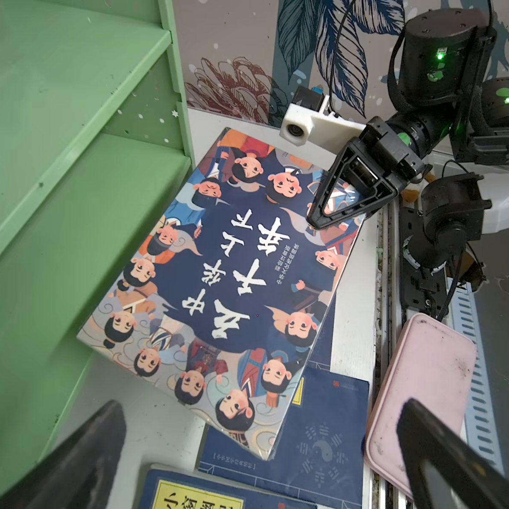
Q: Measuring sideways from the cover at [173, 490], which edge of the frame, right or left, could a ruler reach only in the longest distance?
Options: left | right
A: right
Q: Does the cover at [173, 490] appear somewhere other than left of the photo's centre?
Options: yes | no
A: no
